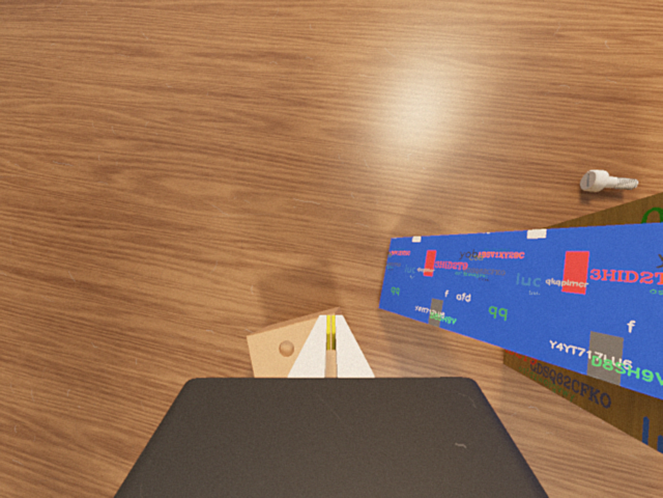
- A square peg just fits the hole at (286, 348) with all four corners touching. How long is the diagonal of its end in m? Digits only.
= 0.01
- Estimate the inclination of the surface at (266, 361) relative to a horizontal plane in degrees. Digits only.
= 0
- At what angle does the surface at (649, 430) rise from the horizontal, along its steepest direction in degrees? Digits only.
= 90
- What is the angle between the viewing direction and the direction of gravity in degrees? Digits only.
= 10
